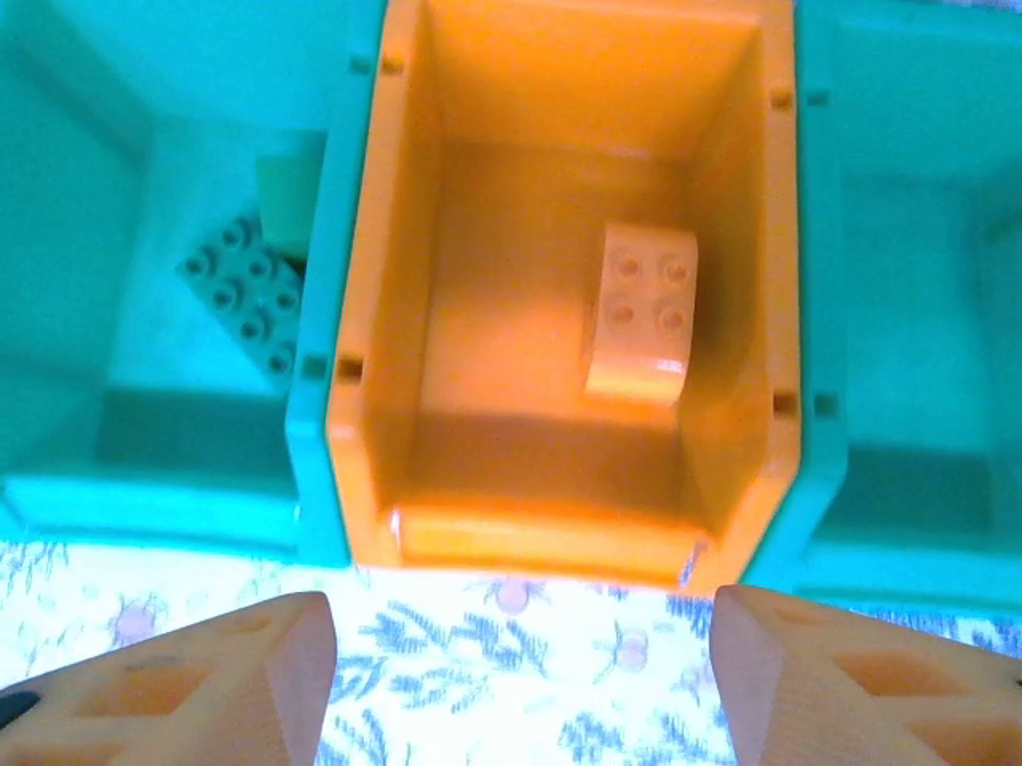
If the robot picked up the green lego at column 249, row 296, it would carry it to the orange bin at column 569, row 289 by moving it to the right in the frame.
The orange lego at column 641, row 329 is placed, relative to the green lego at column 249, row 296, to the right in this shot.
